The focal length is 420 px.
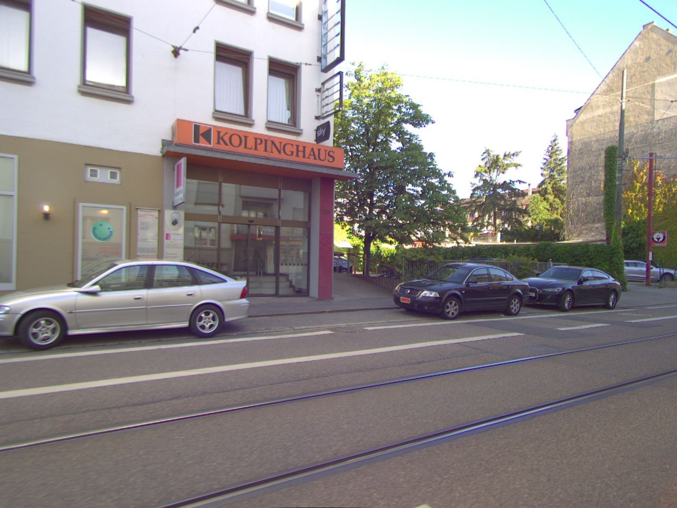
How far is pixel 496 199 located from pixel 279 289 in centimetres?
6220

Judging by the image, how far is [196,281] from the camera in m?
7.87

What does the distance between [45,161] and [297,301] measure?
7359 mm

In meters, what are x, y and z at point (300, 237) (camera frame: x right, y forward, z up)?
(-1.37, 14.74, 0.57)

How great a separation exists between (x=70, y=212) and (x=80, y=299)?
4146mm

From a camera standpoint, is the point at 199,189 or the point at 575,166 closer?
the point at 199,189

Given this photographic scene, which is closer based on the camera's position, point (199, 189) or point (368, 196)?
point (199, 189)

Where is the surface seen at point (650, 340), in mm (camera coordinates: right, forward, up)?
(6190, 8498, -1643)

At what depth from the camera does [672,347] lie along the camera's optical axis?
25.9ft

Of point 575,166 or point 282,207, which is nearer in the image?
point 282,207

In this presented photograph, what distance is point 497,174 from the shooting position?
66.8 meters

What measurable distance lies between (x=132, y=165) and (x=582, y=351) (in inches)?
424

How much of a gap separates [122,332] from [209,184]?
7.12 metres

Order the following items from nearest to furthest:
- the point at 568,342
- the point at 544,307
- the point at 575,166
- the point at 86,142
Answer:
the point at 568,342, the point at 86,142, the point at 544,307, the point at 575,166

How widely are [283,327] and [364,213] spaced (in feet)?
29.8

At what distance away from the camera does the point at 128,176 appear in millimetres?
10553

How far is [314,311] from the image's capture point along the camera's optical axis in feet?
36.7

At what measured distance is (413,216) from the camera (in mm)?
17485

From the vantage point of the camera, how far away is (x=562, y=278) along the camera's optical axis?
1465 centimetres

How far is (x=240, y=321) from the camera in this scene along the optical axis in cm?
948

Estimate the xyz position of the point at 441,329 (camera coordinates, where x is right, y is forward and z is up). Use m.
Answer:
(2.26, 9.22, -1.61)

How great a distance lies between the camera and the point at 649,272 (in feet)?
100

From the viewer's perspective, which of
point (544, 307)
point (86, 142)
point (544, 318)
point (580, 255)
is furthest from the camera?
point (580, 255)
